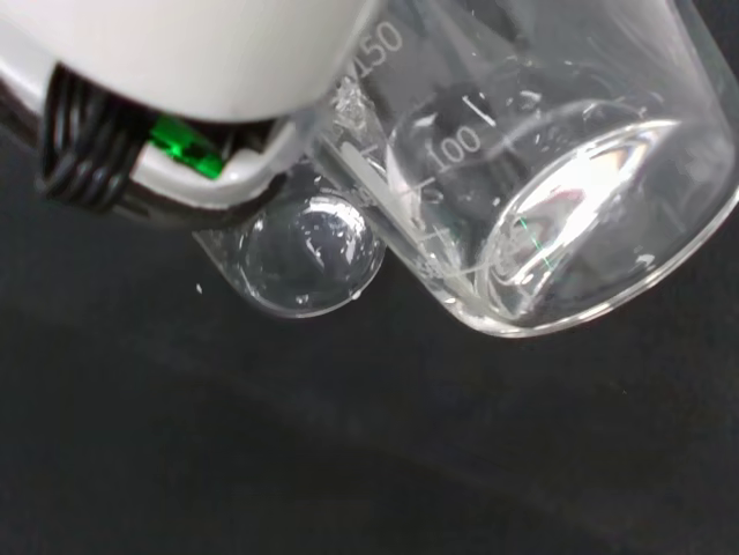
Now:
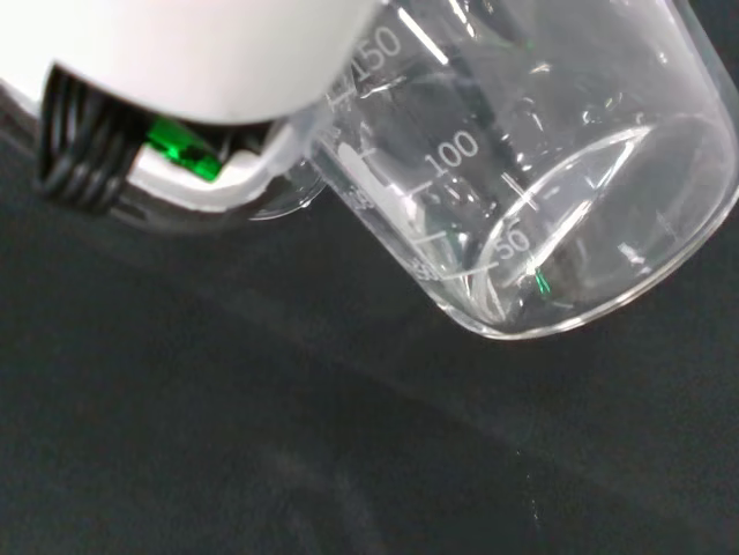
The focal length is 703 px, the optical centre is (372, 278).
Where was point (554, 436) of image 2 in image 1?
[650, 531]
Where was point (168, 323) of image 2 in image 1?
[216, 438]
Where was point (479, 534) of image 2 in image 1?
out of view
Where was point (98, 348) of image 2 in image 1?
[148, 471]
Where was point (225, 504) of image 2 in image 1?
out of view
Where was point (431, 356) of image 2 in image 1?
[494, 449]
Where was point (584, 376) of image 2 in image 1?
[676, 457]
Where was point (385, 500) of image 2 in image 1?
out of view
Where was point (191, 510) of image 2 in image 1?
out of view
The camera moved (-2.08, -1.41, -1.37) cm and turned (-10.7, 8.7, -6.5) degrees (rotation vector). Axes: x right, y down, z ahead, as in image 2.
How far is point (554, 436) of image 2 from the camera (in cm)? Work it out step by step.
Same point in image 1: (650, 531)
Lens distortion: small
Without the rotation = (650, 531) rotated by (10.7, -8.7, 6.5) degrees = (502, 404)
Parallax in x = 502 - 554 = -52 px
Pixels from centre = 502 - 372 = 130 px
Depth = (focal length * move right - pixels from centre * move ahead) / parallax = (703 * (-2.08) - 130 * (-1.37)) / (-52) = (-1462.24 - (-178.1)) / (-52) = -1284.14 / (-52) = 24.7 cm
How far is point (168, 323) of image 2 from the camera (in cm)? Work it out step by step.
Same point in image 1: (216, 438)
Lens distortion: small
Without the rotation = (216, 438) rotated by (10.7, -8.7, 6.5) degrees = (94, 283)
Parallax in x = 94 - 168 = -74 px
Pixels from centre = 94 - 372 = -278 px
Depth = (focal length * move right - pixels from centre * move ahead) / parallax = (703 * (-2.08) - (-278) * (-1.37)) / (-74) = (-1462.24 - 380.86) / (-74) = -1843.1 / (-74) = 24.9 cm
